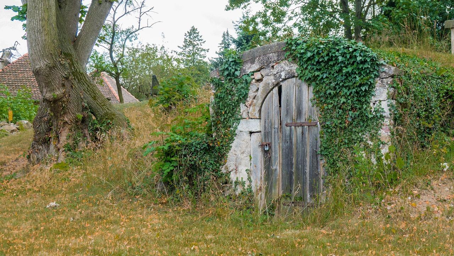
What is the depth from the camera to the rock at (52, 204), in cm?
597.7
